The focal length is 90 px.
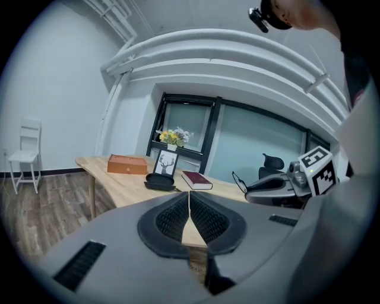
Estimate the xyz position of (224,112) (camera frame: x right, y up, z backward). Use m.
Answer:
(0.529, 0.560, -1.222)

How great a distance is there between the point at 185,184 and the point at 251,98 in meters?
1.275

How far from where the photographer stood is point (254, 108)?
3.492 feet

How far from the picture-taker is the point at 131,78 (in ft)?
4.133

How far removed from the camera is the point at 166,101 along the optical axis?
1.402m

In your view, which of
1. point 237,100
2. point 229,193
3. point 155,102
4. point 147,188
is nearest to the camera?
point 147,188

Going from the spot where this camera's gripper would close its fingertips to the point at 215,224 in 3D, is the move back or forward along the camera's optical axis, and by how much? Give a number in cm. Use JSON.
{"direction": "back", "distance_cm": 4.3}

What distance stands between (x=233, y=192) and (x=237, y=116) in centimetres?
105.9

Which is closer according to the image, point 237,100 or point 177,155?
point 177,155

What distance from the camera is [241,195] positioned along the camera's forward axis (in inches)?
22.65

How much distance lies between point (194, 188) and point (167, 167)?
0.247m

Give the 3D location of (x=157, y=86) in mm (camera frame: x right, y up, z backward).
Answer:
(-492, 998, -1184)

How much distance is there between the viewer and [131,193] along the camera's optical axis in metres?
0.331

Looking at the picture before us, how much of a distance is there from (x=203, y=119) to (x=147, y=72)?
1232mm

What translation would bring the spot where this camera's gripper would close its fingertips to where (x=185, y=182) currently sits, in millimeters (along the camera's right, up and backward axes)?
(-38, -183, -503)

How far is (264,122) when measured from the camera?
1.073 meters

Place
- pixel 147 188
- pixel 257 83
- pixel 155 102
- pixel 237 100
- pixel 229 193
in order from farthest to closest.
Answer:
pixel 155 102 → pixel 237 100 → pixel 257 83 → pixel 229 193 → pixel 147 188

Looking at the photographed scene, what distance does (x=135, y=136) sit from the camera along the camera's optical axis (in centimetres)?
116.0

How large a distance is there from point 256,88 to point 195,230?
140.3 cm

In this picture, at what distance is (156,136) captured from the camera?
1.459 meters

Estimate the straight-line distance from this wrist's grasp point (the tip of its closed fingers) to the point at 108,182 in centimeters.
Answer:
46.2

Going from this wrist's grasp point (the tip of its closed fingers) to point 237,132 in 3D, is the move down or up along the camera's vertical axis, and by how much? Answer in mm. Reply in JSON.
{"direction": "up", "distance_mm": 302}

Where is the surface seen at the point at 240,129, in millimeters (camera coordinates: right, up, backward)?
(732, 293, -1167)

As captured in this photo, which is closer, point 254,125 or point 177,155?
point 177,155

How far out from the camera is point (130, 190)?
1.141 ft

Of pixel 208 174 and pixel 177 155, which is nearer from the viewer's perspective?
pixel 177 155

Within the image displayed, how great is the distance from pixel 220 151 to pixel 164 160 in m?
0.872
